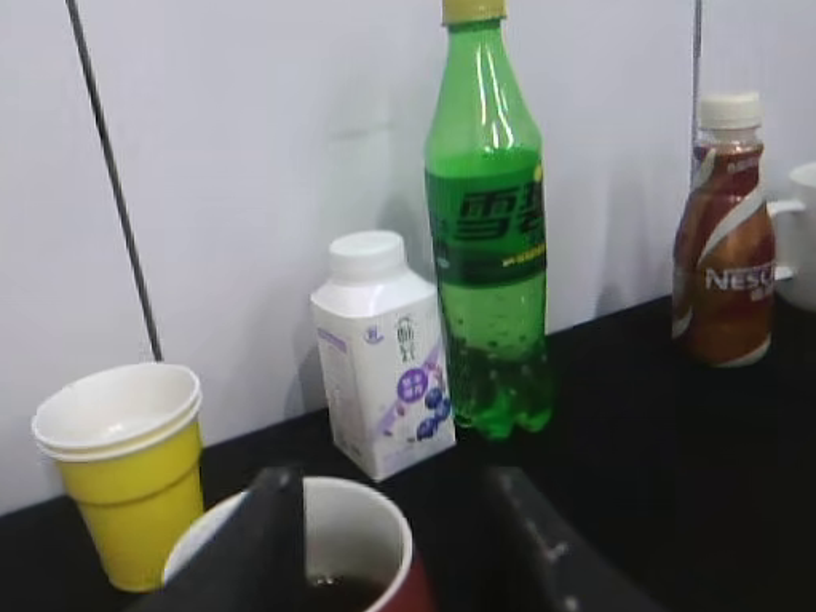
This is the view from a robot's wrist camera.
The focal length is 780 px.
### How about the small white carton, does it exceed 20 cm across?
No

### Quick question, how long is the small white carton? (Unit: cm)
12.5 cm.

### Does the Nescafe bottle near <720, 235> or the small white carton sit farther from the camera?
That would be the Nescafe bottle.

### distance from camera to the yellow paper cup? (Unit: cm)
The camera is 32.2 cm from the yellow paper cup.

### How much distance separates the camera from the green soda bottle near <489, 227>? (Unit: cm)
Maybe 38.5 cm.

